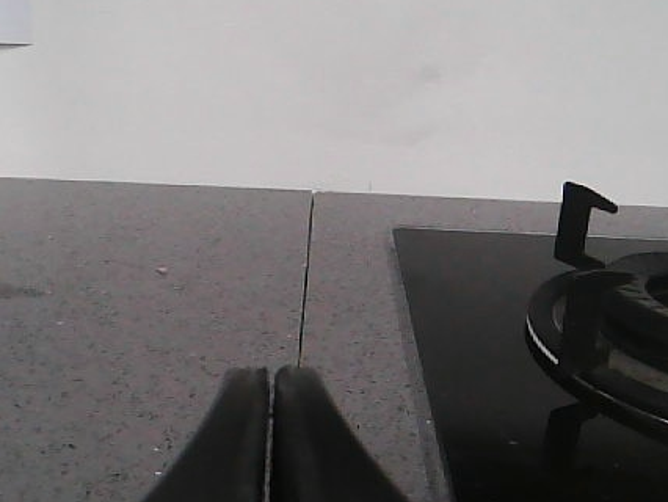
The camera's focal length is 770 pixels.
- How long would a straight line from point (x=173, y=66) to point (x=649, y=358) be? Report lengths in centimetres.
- 41.2cm
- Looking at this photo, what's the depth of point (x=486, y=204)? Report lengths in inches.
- 25.0in
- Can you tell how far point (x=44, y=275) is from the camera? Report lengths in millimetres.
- 462mm
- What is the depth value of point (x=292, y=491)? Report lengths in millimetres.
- 86mm
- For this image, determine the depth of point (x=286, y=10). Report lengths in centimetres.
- 59.5cm
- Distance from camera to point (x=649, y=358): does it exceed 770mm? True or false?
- False
